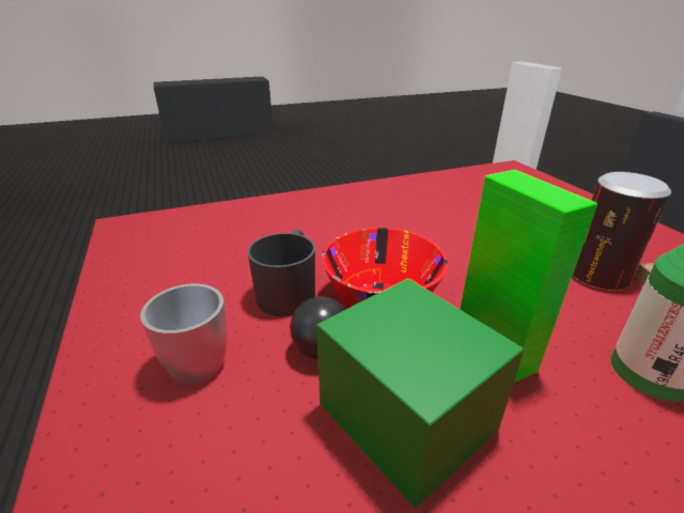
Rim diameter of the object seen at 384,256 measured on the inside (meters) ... 0.122 meters
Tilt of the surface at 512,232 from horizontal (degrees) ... 90°
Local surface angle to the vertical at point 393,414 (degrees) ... 0°
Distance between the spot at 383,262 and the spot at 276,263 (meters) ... 0.124 meters
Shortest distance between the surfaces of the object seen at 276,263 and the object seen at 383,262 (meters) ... 0.007 meters
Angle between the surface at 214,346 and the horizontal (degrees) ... 85°
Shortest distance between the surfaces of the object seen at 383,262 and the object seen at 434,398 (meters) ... 0.013 meters
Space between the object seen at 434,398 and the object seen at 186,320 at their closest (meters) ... 0.089 meters
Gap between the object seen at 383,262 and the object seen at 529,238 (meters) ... 0.021 meters
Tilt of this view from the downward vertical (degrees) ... 59°
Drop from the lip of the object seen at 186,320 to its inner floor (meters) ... 0.059 meters
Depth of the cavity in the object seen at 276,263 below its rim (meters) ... 0.061 meters
